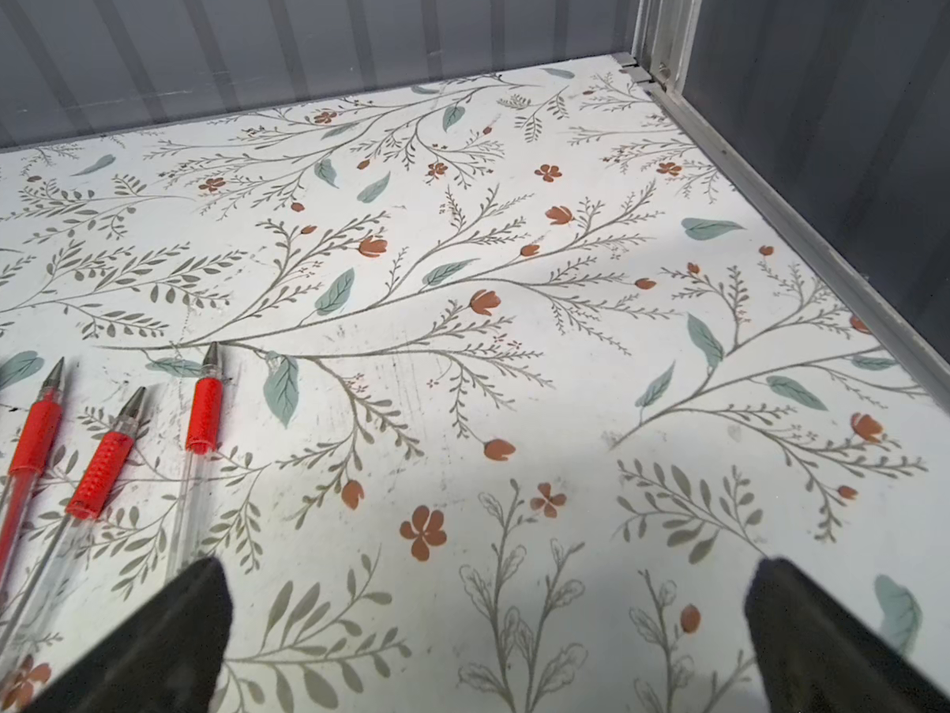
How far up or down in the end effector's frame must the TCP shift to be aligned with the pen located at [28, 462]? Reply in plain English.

For the arm to point straight at the pen located at [28, 462], its up/down shift in the end effector's frame is 59 mm down.

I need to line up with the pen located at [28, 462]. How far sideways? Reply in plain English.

Compared with the fingertips, the pen located at [28, 462] sits off to the side by 181 mm left.

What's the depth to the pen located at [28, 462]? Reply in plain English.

Measured from the camera, the pen located at [28, 462] is 204 mm away.

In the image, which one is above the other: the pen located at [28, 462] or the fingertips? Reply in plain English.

In the image, the pen located at [28, 462] is above the fingertips.

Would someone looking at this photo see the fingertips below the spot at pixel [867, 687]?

No.

